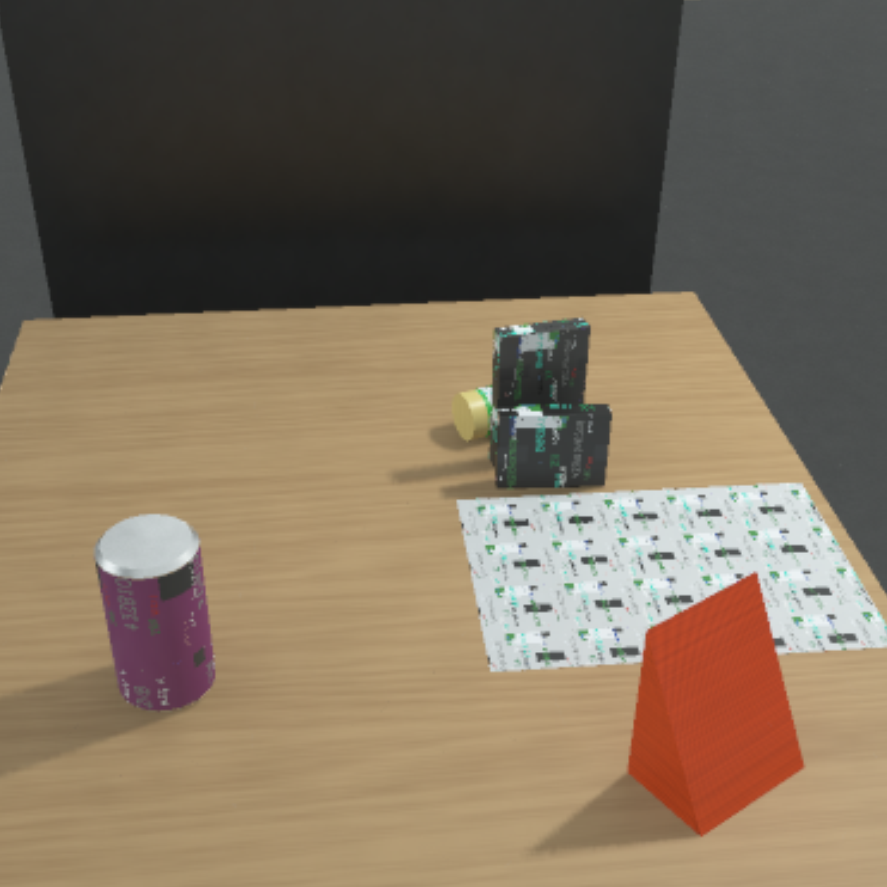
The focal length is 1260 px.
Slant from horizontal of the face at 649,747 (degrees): 90 degrees
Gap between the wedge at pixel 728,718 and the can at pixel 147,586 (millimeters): 285 mm
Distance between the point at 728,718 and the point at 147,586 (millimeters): 367 mm
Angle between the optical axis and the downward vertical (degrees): 57 degrees
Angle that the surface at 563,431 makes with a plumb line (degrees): 0 degrees
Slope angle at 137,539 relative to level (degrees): 0 degrees
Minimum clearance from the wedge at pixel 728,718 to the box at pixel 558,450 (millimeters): 271 mm
